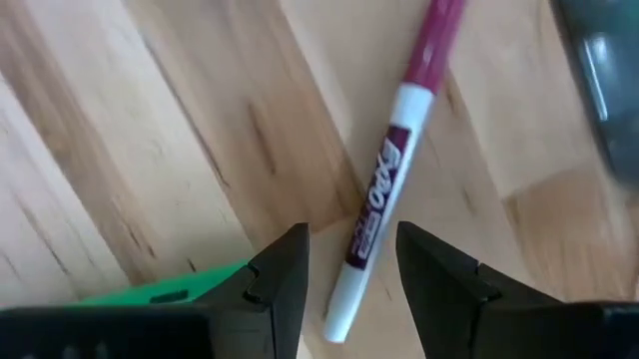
Question: What depth does the camera see the surface at <507, 146> at?
A) 7 centimetres
B) 12 centimetres
Answer: B)

Question: Which object, the surface at <271, 290> or the surface at <352, 134>, has more distance to the camera?
A) the surface at <352, 134>
B) the surface at <271, 290>
Answer: A)

Question: Guess how far the surface at <567, 15> is from the lens.
A) 20 centimetres
B) 11 centimetres
Answer: B)

Question: If I drew a straight line from the surface at <567, 15> to the surface at <597, 123>, how long would it be in cm? A rough figure will do.
Answer: 4 centimetres

Question: How far would I have to move to get from the surface at <130, 229> to the surface at <93, 57> in a straight line?
A) 6 centimetres
B) 4 centimetres
Answer: A)

Question: What distance is the surface at <130, 229> from the camera at?
A) 11 centimetres
B) 4 centimetres
C) 3 centimetres
D) 7 centimetres
Answer: A)

Question: Looking at this photo, what's the depth of the surface at <93, 57>?
A) 6 centimetres
B) 3 centimetres
C) 10 centimetres
Answer: C)

